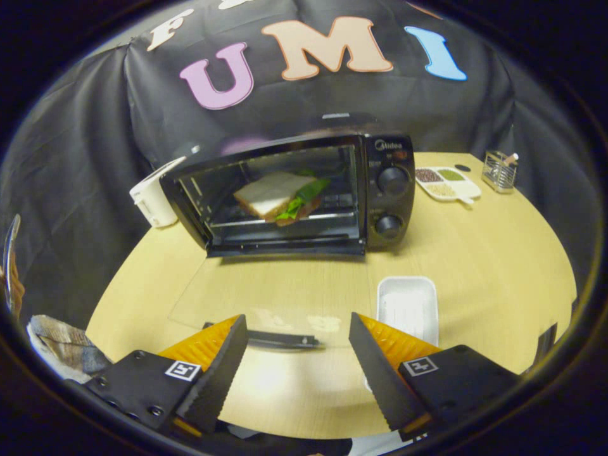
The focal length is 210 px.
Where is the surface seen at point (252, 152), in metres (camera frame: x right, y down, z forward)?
(-0.057, -0.097, 0.212)

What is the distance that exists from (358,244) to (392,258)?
6.3 centimetres

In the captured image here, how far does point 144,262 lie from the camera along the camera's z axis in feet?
1.335

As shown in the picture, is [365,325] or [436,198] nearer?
[365,325]

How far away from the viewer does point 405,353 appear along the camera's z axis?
0.077 m

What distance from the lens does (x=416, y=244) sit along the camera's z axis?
30.2cm

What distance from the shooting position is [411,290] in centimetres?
22.1

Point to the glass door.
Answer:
(276, 297)

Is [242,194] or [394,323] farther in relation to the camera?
[242,194]

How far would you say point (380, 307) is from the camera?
0.721 ft

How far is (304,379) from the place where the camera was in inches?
7.04

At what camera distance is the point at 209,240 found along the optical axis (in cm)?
34.0

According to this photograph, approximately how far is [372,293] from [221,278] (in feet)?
0.794

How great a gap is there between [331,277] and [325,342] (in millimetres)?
107

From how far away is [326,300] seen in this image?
0.858 feet

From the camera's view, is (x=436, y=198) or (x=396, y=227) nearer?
(x=396, y=227)

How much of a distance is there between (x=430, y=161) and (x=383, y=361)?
2.199 ft

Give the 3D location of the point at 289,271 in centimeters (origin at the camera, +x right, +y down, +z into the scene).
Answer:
(-2.3, 7.6, 31.1)
